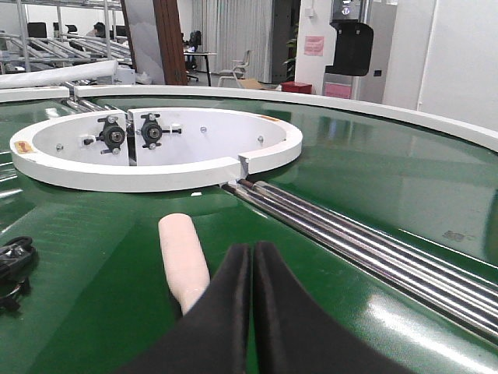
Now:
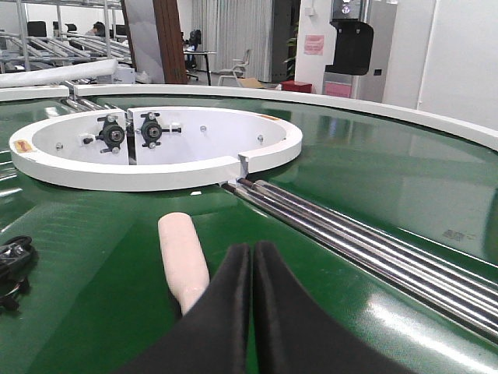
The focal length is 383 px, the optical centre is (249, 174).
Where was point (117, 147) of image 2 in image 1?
[118, 148]
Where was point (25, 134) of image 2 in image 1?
[25, 135]
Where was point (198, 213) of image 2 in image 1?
[198, 214]
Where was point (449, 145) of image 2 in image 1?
[449, 146]
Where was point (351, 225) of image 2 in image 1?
[351, 226]
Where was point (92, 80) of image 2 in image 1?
[92, 81]
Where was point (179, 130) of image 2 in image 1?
[179, 131]
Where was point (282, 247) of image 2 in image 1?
[282, 248]
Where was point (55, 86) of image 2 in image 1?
[56, 87]
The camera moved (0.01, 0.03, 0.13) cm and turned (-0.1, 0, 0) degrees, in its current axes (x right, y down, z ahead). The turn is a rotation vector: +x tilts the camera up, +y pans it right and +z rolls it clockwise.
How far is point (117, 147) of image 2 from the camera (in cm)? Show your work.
Same point in image 1: (118, 148)
Lens distortion: small
Without the rotation = (118, 148) rotated by (0.1, 0, 0) degrees = (118, 147)
Parallax in x = 118 − 117 = 1 px, too small to triangulate
Depth by eye ≈ 108.4 cm
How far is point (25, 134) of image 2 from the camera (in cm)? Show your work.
Same point in image 1: (25, 135)
Lens distortion: small
Without the rotation = (25, 135) rotated by (0.1, 0, 0) degrees = (25, 134)
Parallax in x = 25 − 25 = 0 px, too small to triangulate
Depth by eye ≈ 80.8 cm
